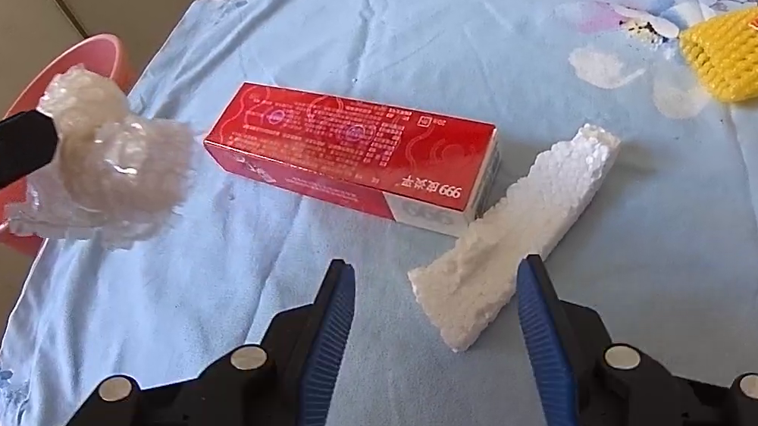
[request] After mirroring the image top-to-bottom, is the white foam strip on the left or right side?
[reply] right
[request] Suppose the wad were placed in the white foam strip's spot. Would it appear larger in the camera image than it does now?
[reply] no
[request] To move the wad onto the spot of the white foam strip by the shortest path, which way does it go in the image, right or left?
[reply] right
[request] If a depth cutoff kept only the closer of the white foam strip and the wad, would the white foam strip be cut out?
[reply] yes
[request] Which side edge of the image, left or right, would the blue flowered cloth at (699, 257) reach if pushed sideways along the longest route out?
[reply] left
